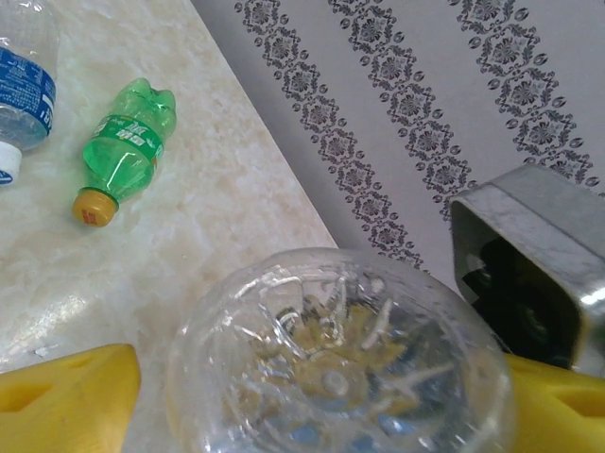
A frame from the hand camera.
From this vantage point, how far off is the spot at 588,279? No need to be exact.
7 cm

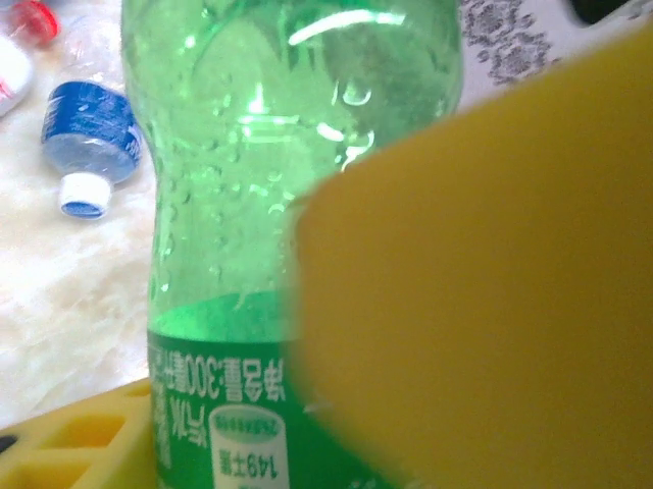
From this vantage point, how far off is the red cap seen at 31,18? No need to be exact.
32 cm

